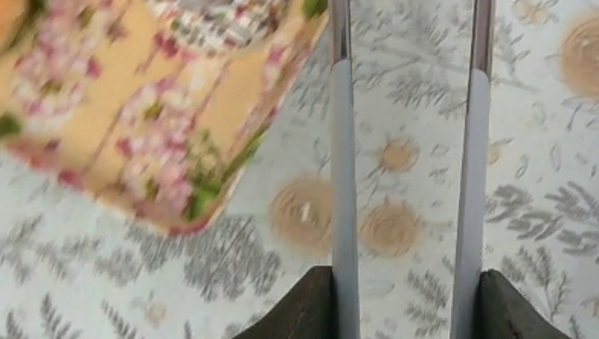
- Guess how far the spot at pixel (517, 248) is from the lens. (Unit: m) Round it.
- Close to 0.33 metres.
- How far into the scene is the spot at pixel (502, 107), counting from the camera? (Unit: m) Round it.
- Around 0.33 metres.
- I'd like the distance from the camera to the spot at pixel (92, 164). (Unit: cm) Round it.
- Maybe 35 centimetres.
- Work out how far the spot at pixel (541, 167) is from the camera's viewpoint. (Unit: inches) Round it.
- About 13 inches from the camera.
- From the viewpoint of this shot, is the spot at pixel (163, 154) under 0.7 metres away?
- yes
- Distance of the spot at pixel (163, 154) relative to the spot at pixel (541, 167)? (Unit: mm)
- 192 millimetres
